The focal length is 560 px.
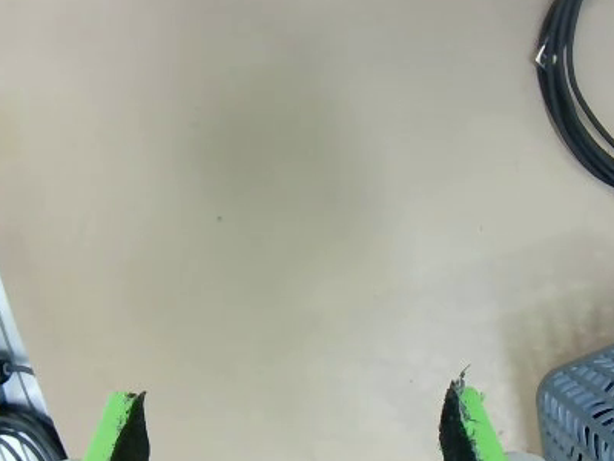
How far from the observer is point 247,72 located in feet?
1.030

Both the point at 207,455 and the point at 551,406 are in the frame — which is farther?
the point at 207,455

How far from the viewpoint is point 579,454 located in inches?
9.84

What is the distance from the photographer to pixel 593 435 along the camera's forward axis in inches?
9.06

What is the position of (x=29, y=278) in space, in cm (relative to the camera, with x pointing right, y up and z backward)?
(-17.6, -3.0, -32.2)

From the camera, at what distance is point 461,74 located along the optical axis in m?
0.312

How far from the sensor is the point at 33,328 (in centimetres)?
32.3

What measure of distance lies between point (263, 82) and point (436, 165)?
0.111 m

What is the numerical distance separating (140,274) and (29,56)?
16.0cm

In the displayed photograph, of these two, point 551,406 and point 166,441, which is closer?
point 551,406

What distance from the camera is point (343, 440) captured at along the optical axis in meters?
0.323

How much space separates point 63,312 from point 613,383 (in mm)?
327

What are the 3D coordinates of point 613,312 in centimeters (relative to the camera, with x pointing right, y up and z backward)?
(19.8, -5.2, -31.7)

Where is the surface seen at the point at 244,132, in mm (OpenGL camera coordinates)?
(-36, 56, -316)

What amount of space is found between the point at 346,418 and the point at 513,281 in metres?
0.131

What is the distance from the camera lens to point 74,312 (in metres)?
0.322

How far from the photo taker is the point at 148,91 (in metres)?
0.315

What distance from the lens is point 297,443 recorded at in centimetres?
32.4

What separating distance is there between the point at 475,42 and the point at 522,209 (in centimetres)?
10.5

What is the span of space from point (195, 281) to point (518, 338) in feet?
0.650
